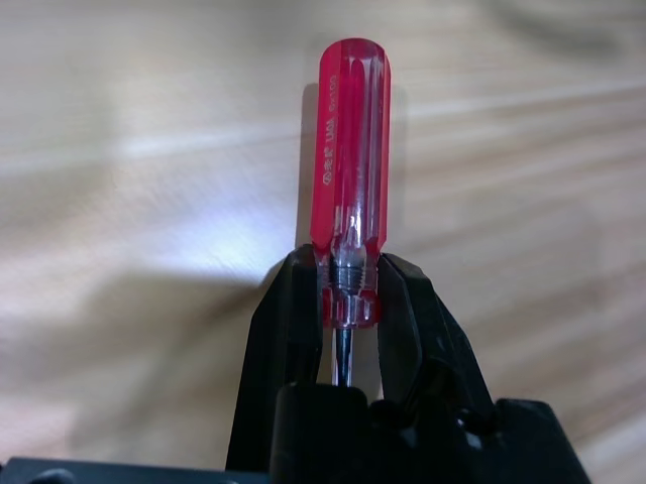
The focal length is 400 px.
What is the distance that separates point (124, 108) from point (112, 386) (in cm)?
8.2

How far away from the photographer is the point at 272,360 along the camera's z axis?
75mm

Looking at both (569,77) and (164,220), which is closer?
(164,220)

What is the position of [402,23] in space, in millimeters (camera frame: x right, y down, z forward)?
(30, -82, 147)

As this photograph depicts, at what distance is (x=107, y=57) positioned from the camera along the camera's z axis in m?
0.124

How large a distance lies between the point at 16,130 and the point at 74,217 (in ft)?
0.100

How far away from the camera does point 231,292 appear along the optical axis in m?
0.118

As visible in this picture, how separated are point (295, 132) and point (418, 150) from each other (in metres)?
0.043

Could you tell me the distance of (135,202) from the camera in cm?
11.8

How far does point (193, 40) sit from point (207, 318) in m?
0.090

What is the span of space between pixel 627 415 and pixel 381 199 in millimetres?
117

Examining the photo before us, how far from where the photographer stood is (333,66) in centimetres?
11.3

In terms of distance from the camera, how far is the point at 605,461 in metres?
0.132

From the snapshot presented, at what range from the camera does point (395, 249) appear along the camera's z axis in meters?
0.131

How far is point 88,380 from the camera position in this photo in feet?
0.351

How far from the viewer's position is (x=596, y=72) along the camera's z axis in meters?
0.161

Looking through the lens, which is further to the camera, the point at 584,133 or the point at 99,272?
the point at 584,133

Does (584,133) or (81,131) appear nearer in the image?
(81,131)

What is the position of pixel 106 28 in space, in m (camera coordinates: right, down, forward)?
(-0.068, -0.068, 0.125)

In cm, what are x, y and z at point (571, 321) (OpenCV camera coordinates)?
(8.7, 2.7, 13.8)
